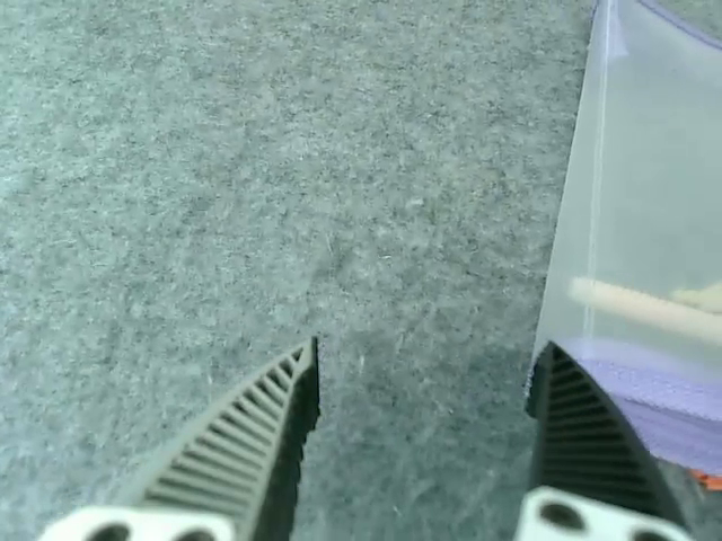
Prompt: Distance of the surface at <124, 81> from the lens? I need it in metres. No need to be exact. Format: JSON
Response: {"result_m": 0.25}

Prompt: Looking at this photo, what's the depth of the surface at <81, 454>? I need it in metres. No need to be exact. Format: JSON
Response: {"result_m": 0.17}

Prompt: What is the depth value of the surface at <437, 131>? I need it in metres. No need to be exact. Format: JSON
Response: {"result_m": 0.24}

Prompt: Camera-to-surface at <375, 369> range? I need it in metres. No need to be exact. Format: JSON
Response: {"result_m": 0.19}

Prompt: Estimate the camera's range to the surface at <397, 233>. I need it in metres. No need to be exact. Format: JSON
Response: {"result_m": 0.21}

Prompt: Can you estimate how far the surface at <437, 131> is from the surface at <81, 454>? I need it in metres. No need to be exact. Format: JSON
Response: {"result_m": 0.20}

Prompt: Please estimate how far the surface at <715, 365> lies from the surface at <384, 363>. I need it in metres. No need to be exact. Format: JSON
Response: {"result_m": 0.12}

